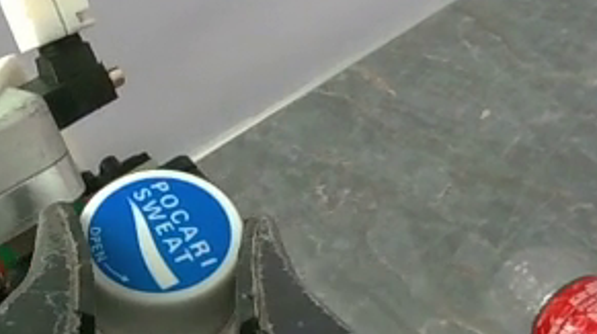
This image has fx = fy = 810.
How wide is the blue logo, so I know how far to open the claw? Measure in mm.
24 millimeters
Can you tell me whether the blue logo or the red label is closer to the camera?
the blue logo
